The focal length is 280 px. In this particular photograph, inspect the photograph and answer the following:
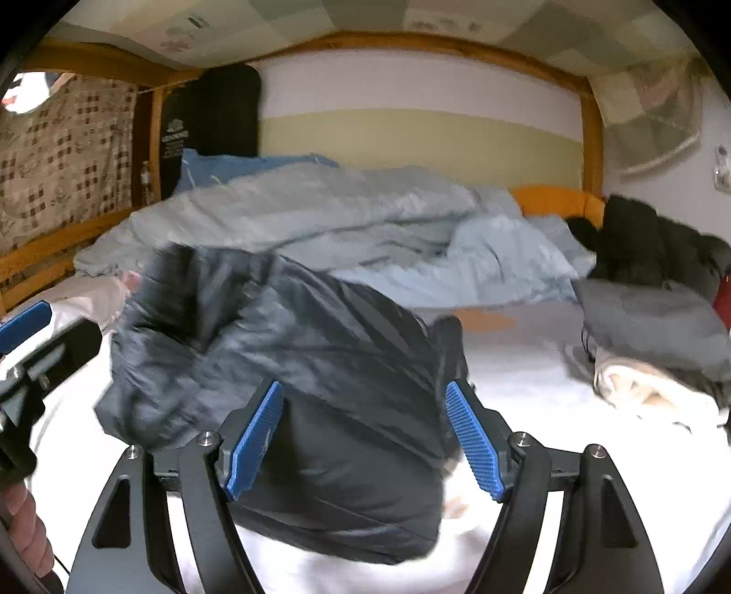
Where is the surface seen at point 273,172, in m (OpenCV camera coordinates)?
(-0.275, -0.410, 0.745)

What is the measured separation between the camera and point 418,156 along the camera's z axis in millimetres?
957

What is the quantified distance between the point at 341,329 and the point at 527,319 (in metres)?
0.471

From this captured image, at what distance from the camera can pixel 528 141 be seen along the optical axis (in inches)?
35.01

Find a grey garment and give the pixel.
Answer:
[653, 325]

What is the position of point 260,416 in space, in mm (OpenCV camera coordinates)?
(-35, 36, 84)

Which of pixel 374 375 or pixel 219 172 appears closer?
pixel 374 375

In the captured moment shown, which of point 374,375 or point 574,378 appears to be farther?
point 574,378

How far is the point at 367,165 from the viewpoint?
978mm

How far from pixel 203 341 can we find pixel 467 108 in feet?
3.930

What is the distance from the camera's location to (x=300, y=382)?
0.451 feet

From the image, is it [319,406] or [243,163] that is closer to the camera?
[319,406]

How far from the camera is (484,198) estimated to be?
0.769m

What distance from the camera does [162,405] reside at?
116 mm

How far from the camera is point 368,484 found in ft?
0.391

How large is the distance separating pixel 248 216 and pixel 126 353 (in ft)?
2.003

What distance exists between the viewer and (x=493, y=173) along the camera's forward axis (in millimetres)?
961

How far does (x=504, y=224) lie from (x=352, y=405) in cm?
64.9
